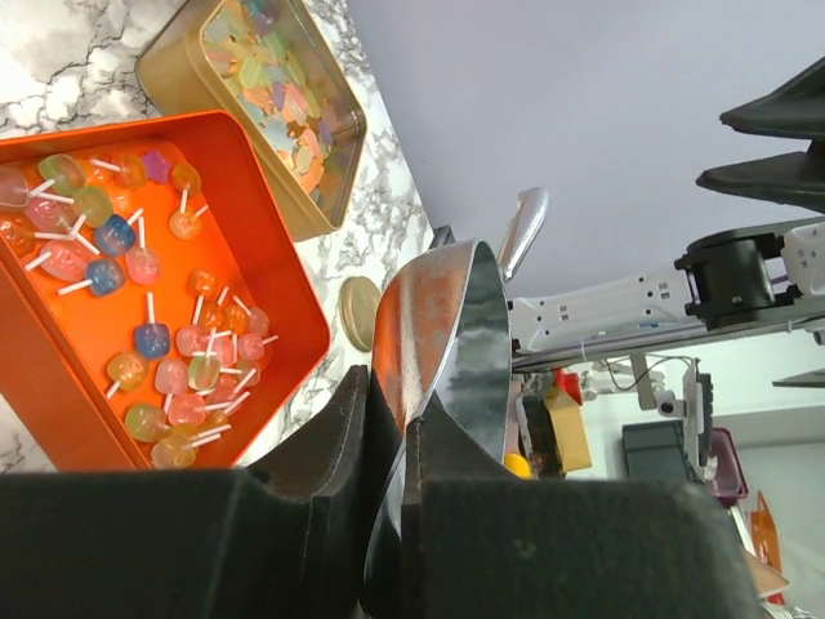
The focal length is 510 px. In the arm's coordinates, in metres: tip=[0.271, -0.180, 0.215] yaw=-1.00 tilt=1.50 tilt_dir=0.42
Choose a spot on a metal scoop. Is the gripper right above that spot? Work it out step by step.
Metal scoop: at (445, 329)
Spot straight below the gripper: (1, 456)
Offset right in the image ~ -0.022 m (measured parallel to the ground, though from here the point appears right of the landing spot)
Offset up in the image ~ 0.000 m
Image right, in the arm's axes = (cos(yaw), sin(yaw)) = (cos(-1.00), sin(-1.00)) = (0.540, -0.841)
Image up, in the arm's axes = (-sin(yaw), cos(yaw)) = (0.841, 0.540)
Move = offset right * image right + offset up * image up = -0.022 * (0.540, -0.841) + 0.000 * (0.841, 0.540) = (-0.012, 0.019) m
Target = tip + move = (0.271, -0.180) + (-0.012, 0.019) = (0.259, -0.161) m
Length of the move = sqrt((-0.012)**2 + 0.019**2) = 0.022 m
Lined up (within 0.02 m)? 0.022 >= 0.02, so no
